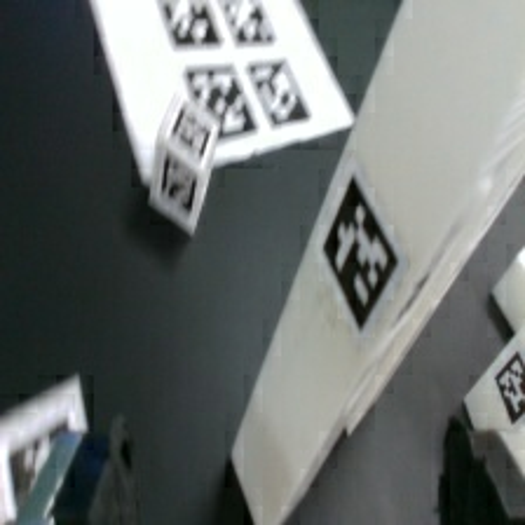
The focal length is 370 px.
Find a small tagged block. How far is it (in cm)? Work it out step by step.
Pixel: (186, 141)
Opposite edges: (157, 158), (209, 172)
Span in pixels = sqrt((209 - 157)**2 + (172 - 158)**2) = 54 px
Real span ~ 3.1 cm
Depth = focal length * real span / span in pixels = 370 * 3.1 / 54 = 21.2 cm
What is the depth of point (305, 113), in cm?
33.4
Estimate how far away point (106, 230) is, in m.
0.215
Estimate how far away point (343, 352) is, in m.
0.125
